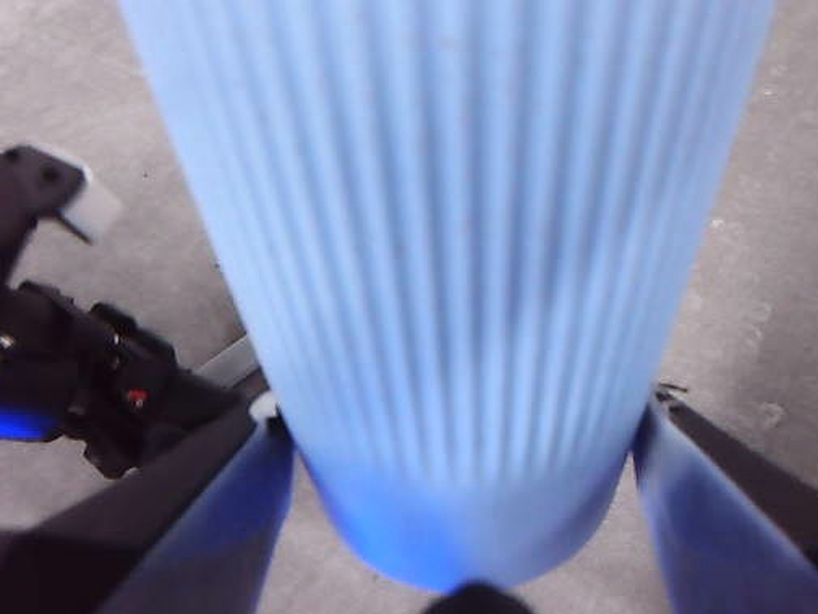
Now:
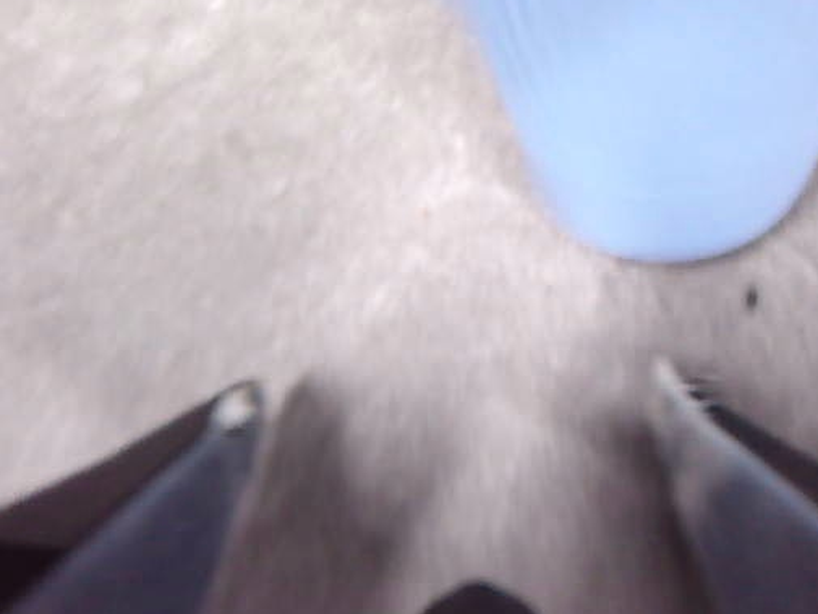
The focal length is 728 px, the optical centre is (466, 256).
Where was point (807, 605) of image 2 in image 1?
on the gripper
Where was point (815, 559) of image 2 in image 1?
on the gripper
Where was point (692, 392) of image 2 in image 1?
on the gripper
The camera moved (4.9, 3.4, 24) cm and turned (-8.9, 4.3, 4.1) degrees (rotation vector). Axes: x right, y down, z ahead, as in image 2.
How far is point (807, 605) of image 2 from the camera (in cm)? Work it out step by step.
Same point in image 1: it moves with the camera, so can't triangulate
Depth by eye: about 8.8 cm
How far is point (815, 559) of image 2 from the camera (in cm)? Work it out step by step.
Same point in image 1: it moves with the camera, so can't triangulate
Depth by eye: about 8.7 cm
